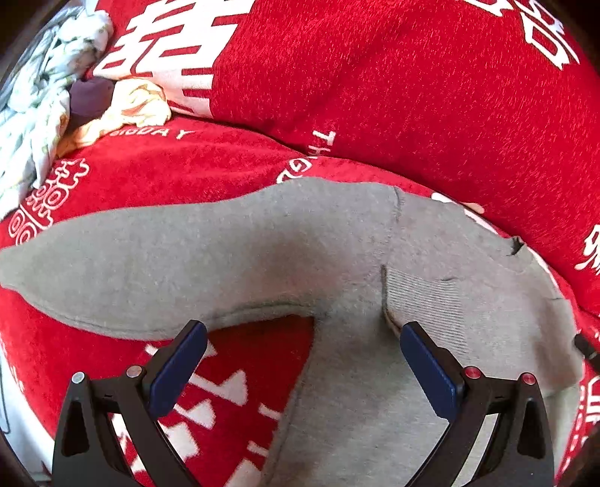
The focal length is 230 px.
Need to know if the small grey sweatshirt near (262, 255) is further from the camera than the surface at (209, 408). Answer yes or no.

Yes

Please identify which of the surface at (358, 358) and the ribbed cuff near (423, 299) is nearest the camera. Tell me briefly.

It looks like the surface at (358, 358) is nearer.

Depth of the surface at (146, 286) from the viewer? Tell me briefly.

The camera is 14.9cm from the surface at (146, 286).

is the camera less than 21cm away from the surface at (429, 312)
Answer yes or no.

Yes

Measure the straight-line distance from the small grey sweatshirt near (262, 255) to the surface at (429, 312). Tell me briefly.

They're about 13.4cm apart.

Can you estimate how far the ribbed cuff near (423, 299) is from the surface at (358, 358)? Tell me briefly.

Roughly 7.5cm.

